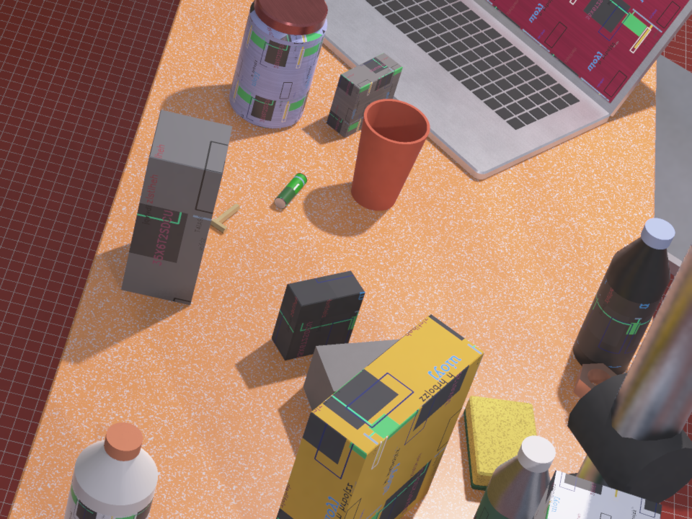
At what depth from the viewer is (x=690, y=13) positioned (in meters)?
2.216

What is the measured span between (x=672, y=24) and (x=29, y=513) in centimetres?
98.3

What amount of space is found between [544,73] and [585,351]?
456 millimetres

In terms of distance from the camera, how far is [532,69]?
2.276 meters

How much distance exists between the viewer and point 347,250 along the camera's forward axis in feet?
6.563

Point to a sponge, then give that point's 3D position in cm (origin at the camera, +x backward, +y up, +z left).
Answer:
(494, 435), at (-182.7, -16.6, -14.1)

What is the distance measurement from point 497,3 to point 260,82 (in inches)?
15.93

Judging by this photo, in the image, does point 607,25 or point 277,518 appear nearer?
point 277,518

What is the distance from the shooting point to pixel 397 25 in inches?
89.68

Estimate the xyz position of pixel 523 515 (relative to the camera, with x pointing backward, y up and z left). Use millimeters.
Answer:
(-1658, -220, -153)

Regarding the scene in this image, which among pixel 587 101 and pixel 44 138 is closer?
pixel 587 101

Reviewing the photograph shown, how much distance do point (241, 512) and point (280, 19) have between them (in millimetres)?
556

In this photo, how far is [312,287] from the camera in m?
1.836

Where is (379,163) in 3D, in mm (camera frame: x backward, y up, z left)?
(-2001, 100, -35)

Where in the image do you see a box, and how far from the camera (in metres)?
[362,92], 2.090 metres

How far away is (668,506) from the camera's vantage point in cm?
301.6

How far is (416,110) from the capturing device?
2.022 meters

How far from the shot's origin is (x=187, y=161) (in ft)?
5.819

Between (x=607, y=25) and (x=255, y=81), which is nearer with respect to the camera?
(x=255, y=81)
